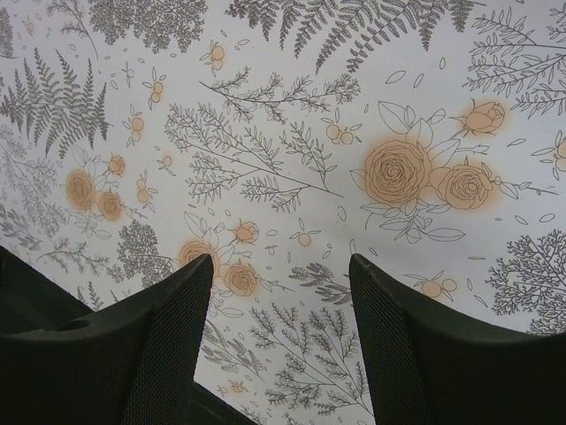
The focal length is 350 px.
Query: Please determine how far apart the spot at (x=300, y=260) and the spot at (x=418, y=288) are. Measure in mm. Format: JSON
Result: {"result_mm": 82}
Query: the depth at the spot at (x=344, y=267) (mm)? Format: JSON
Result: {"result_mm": 240}
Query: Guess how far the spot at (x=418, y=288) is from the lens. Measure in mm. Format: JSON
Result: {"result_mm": 223}
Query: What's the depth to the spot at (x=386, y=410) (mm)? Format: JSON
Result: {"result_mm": 96}
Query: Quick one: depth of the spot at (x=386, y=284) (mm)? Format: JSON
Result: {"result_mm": 106}
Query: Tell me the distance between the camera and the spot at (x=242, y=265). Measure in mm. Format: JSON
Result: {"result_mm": 272}
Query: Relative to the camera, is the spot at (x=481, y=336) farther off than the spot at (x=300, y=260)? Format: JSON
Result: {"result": false}
